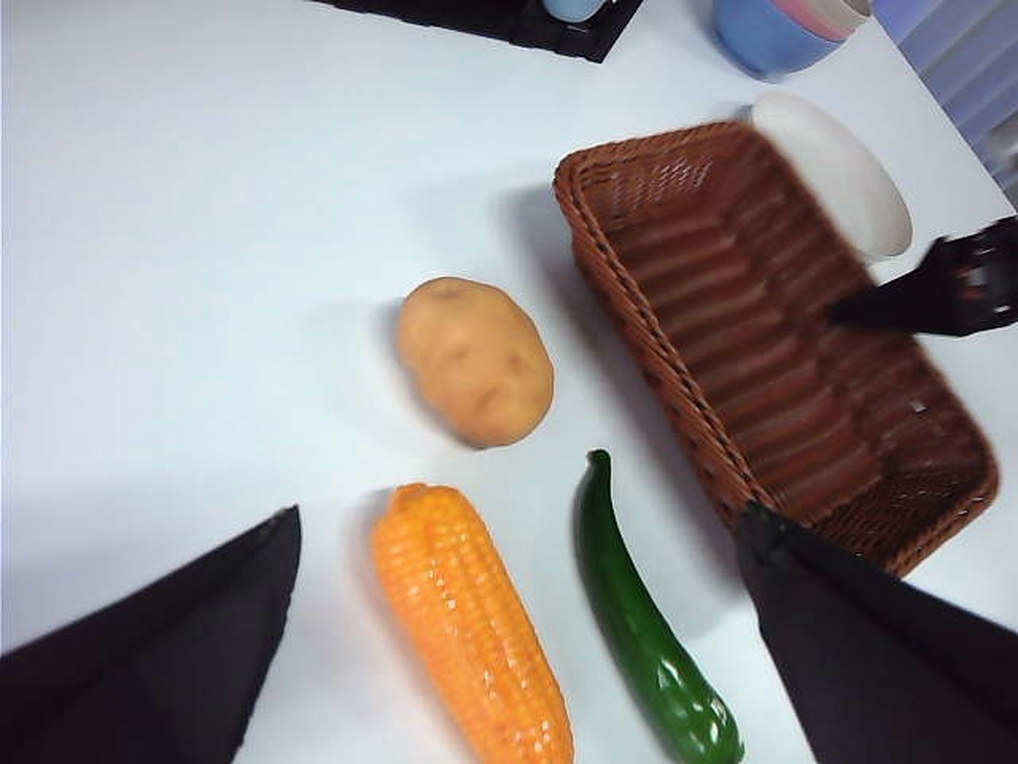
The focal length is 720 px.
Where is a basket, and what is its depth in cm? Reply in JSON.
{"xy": [764, 319], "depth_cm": 50.9}
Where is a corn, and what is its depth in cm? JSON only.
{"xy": [470, 629], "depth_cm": 28.1}
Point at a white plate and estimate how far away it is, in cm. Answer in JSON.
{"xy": [835, 167], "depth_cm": 74.9}
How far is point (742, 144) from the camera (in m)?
0.507
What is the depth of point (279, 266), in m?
0.382
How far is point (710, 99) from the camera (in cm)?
70.2
